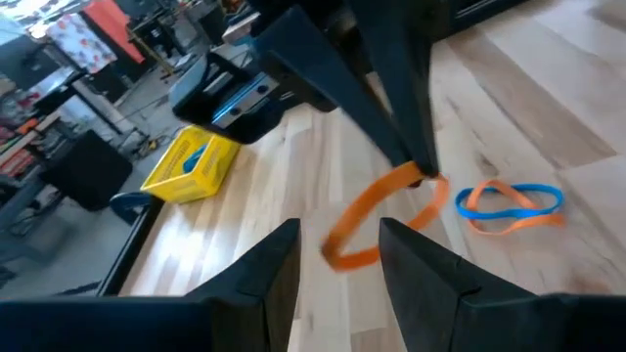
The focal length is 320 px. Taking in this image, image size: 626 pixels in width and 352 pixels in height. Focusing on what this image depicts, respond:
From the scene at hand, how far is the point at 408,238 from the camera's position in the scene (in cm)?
8.7

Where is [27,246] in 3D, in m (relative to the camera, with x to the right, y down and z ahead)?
(-2.518, 0.599, 2.749)

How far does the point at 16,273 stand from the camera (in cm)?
297.4

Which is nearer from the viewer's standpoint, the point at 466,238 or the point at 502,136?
the point at 466,238

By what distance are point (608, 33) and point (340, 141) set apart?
0.296 meters

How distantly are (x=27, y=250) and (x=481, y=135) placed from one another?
3.690m

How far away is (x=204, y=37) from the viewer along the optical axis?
550.9cm

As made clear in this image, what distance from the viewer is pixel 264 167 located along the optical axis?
1.500ft

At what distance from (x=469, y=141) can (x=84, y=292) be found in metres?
2.692

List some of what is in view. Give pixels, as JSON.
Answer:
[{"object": "orange rubber band", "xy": [380, 215]}]

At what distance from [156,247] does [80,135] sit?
3.402 meters

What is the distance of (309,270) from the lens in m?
0.292

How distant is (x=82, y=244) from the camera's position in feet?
9.025

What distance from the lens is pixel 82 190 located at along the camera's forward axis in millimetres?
2964

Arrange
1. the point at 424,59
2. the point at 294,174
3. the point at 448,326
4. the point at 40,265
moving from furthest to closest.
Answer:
the point at 40,265 > the point at 294,174 > the point at 424,59 > the point at 448,326

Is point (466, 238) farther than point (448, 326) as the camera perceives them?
Yes

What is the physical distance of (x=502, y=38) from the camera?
1.307 ft

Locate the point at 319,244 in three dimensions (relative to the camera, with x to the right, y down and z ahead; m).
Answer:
(0.004, 0.064, 0.307)
